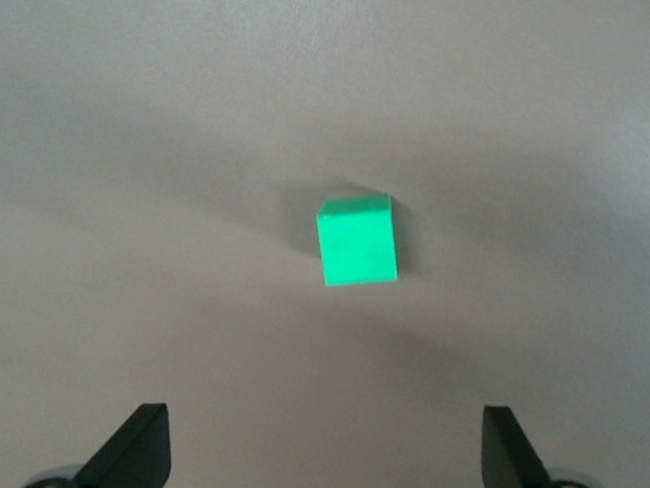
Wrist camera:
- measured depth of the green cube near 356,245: 243 millimetres
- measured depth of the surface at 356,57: 255 millimetres
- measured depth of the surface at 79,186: 297 millimetres
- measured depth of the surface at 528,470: 114 millimetres
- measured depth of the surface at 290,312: 300 millimetres
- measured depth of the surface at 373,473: 324 millimetres
